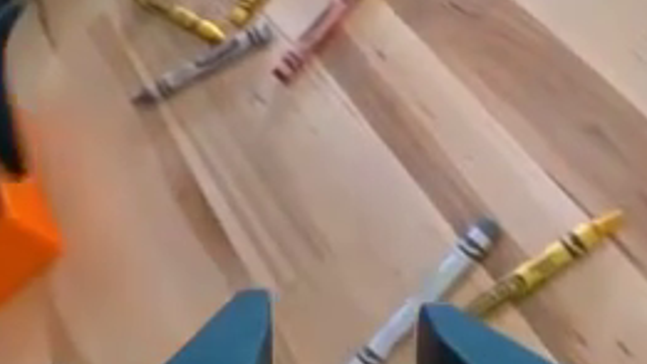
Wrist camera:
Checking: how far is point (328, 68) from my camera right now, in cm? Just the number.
41
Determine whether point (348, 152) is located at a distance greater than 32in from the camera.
Nope.
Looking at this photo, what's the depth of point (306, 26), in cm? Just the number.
43
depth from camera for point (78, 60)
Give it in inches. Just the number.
20
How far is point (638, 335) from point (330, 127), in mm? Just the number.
170
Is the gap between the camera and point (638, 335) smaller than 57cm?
Yep.
